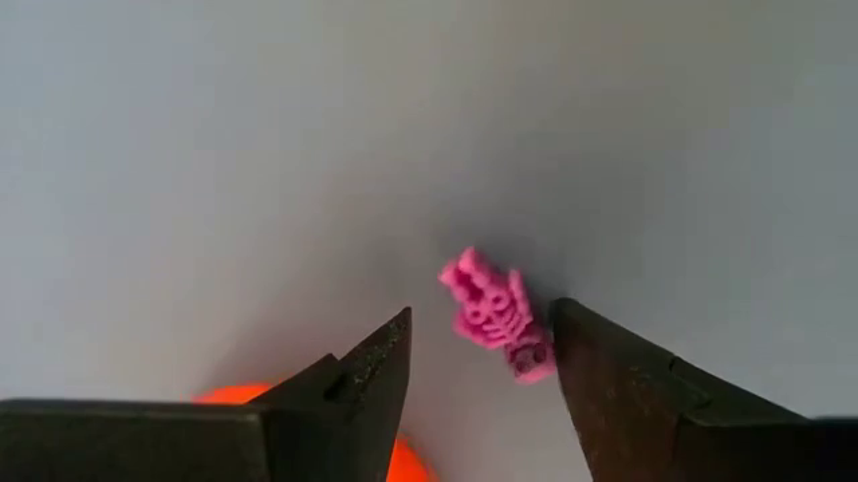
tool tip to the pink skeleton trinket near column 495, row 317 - 0.8 centimetres
